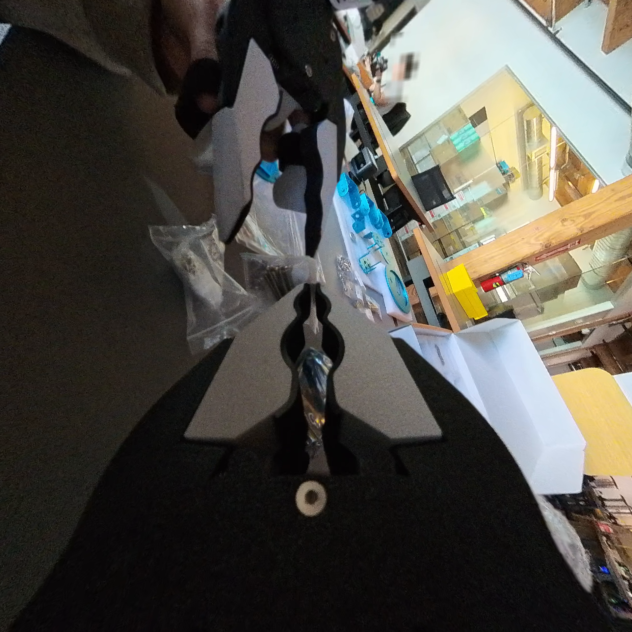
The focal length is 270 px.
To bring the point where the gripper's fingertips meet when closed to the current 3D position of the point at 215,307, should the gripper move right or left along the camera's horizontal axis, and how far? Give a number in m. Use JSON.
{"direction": "left", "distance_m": 0.086}

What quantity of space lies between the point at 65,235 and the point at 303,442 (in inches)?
9.02

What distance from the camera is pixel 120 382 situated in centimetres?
15.8

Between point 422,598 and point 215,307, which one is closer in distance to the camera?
point 422,598

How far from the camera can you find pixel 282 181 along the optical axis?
21.9 centimetres

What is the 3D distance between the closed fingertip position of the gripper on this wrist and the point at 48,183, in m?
0.184

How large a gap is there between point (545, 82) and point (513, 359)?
5.270m

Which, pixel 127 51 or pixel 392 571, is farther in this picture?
pixel 127 51

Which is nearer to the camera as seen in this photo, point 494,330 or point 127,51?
point 127,51

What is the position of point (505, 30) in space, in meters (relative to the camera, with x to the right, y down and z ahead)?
(2.993, -4.499, 4.182)

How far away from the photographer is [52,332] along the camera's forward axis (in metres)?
0.143

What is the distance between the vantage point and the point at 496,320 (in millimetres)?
608

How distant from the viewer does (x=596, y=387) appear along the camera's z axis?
93.3 centimetres

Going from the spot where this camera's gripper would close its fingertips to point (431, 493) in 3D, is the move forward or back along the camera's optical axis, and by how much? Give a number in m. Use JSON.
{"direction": "back", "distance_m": 0.102}

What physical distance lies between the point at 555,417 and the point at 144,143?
3.201 feet

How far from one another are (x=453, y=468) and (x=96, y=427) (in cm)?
17.2

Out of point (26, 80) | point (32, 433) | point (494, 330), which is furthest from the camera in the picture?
point (494, 330)

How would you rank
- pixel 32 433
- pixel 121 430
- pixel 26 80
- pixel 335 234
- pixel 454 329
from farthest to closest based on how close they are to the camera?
pixel 454 329 → pixel 335 234 → pixel 26 80 → pixel 121 430 → pixel 32 433

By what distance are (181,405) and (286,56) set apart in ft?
0.631

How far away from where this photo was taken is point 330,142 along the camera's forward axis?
7.67 inches

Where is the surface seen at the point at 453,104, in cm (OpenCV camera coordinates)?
(235.7, -361.3, 453.7)

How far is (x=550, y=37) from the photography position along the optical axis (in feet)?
12.405

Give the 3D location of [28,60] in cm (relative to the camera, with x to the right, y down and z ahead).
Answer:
(-20.3, -18.1, 18.7)

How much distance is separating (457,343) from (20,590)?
0.639m

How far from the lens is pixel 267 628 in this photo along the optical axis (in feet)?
0.120

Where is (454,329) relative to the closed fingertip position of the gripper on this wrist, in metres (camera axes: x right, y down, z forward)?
(0.637, 0.077, 1.069)

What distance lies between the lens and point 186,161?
27.2 cm
